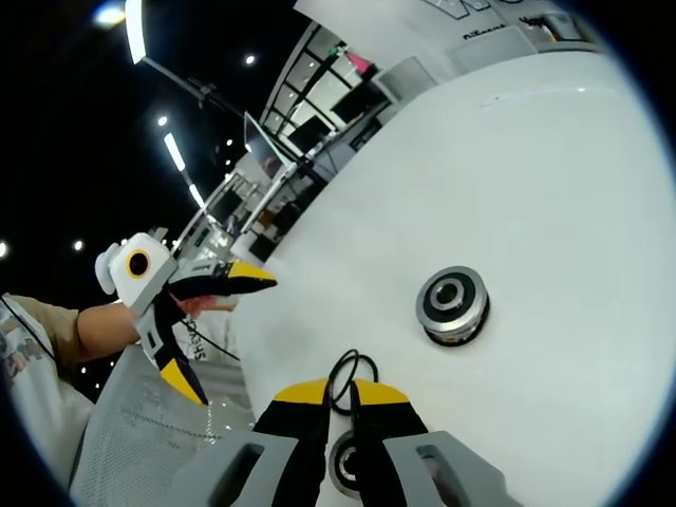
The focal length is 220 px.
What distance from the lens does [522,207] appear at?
12.0 centimetres

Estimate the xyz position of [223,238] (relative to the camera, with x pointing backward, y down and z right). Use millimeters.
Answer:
(-3855, -584, -2247)

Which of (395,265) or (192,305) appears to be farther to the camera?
(192,305)

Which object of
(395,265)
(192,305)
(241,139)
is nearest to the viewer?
(395,265)

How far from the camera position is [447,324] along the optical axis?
0.102 metres

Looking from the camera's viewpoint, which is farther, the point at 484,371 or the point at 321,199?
the point at 321,199

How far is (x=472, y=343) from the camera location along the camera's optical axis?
0.331 ft

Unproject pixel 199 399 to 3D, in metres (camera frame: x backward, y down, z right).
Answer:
(-0.114, 0.092, -0.099)

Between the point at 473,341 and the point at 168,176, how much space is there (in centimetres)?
401.0

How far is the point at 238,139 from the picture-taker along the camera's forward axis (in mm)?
3529

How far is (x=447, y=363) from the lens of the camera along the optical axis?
0.343ft

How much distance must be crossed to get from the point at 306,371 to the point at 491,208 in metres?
0.209

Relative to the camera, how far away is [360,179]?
433 mm

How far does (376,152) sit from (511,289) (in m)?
0.497

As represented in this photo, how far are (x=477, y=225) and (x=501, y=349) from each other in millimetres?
98

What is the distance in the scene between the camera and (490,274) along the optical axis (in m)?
0.117

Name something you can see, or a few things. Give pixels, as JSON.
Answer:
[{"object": "ring", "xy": [348, 372]}]

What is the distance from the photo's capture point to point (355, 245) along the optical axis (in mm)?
268
